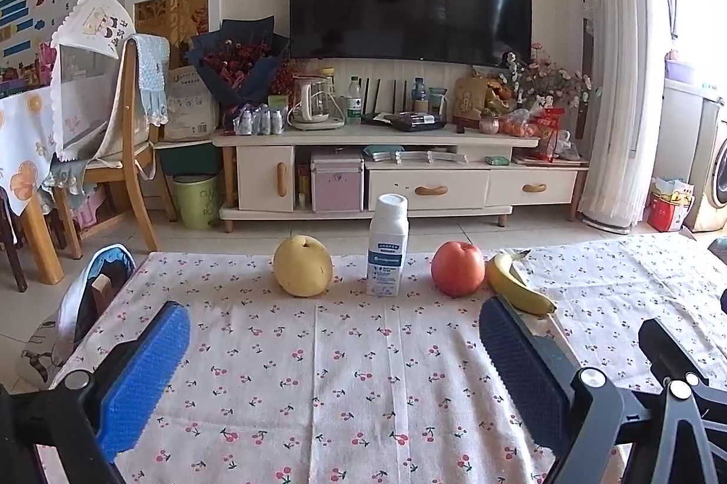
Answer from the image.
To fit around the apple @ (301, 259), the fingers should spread 7.7 cm.
